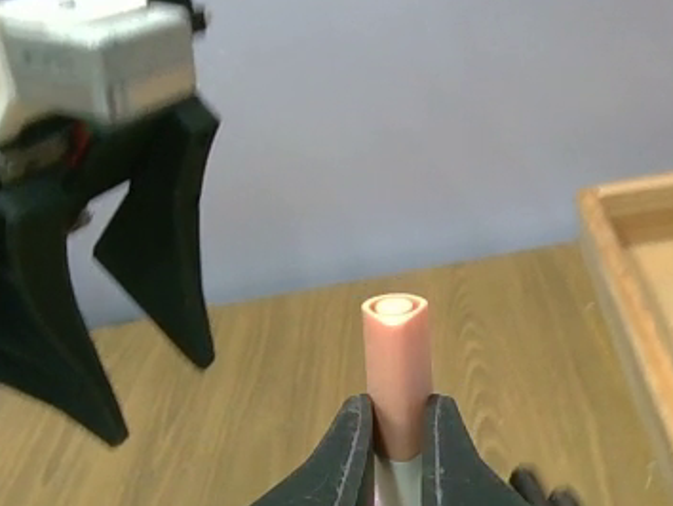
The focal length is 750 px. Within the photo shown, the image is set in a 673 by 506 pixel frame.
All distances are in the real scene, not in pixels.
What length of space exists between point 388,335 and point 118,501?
0.373 metres

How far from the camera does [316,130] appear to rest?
617 millimetres

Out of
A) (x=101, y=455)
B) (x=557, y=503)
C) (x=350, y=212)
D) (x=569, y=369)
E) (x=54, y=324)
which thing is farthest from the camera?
(x=350, y=212)

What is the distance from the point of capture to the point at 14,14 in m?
0.231

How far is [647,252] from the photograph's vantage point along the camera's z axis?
0.533m

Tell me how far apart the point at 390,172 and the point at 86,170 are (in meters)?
0.367

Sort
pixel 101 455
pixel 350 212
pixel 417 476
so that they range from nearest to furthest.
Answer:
pixel 417 476, pixel 101 455, pixel 350 212

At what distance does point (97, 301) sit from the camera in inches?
27.86

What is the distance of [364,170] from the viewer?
0.630 m

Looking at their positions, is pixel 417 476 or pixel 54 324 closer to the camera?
pixel 417 476

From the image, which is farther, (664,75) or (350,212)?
(350,212)

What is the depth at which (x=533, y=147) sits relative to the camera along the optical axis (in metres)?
0.606

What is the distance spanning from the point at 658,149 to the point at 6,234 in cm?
51.0

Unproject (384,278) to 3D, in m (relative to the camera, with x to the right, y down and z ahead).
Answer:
(0.041, 0.021, 0.615)

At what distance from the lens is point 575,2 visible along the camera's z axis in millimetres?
549

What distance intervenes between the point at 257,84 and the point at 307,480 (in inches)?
20.89

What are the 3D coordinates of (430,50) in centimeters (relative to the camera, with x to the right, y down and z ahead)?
(7.2, -15.3, 57.6)

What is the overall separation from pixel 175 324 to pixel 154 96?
0.461ft

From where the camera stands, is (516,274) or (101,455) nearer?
(101,455)

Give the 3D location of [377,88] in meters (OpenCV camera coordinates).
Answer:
(0.033, -0.128, 0.595)

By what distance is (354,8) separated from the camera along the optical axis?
567mm

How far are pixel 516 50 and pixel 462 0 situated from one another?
0.055 meters

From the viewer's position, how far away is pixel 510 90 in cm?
58.6
